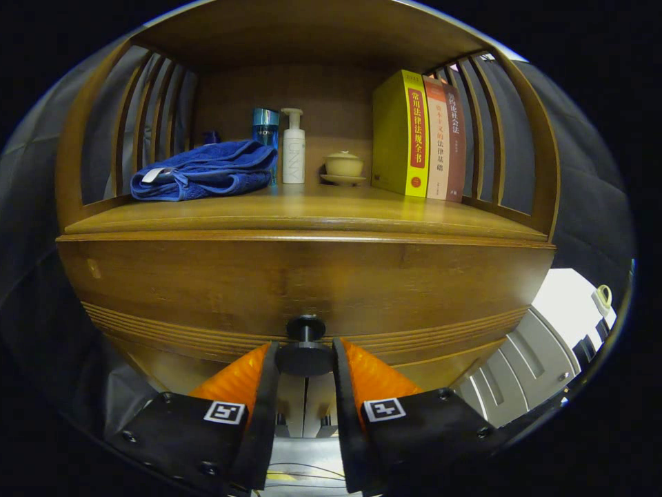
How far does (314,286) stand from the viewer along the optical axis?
5.04 inches

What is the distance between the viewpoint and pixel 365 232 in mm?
127

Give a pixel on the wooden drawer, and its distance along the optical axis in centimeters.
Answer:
(300, 290), 12.8 centimeters

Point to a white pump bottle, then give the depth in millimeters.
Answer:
(293, 148), 404 millimeters

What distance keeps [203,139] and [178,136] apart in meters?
0.06

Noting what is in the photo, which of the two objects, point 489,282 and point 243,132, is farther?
point 243,132

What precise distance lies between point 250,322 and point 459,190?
14.97 inches

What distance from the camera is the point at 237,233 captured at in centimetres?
11.6

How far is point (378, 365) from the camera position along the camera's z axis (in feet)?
0.33

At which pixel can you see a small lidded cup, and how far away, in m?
(345, 166), 0.381 m

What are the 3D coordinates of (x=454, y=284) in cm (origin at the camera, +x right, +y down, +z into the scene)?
(8.9, 2.8, 14.3)

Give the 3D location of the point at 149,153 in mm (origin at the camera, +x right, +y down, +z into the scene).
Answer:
(-314, -203, 271)

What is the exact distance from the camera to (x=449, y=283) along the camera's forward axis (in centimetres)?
14.1

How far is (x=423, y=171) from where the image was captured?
0.32m

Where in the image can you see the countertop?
[300, 217]

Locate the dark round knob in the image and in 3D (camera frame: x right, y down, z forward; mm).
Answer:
(304, 357), at (-13, 68, 109)

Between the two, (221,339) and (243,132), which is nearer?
(221,339)

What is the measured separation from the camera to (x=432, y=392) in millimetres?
66

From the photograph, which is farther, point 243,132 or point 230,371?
point 243,132

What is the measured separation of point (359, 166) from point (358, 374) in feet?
1.26

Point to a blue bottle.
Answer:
(265, 128)

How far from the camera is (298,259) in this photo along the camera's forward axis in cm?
12.1

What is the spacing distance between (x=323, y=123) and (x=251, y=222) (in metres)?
0.46
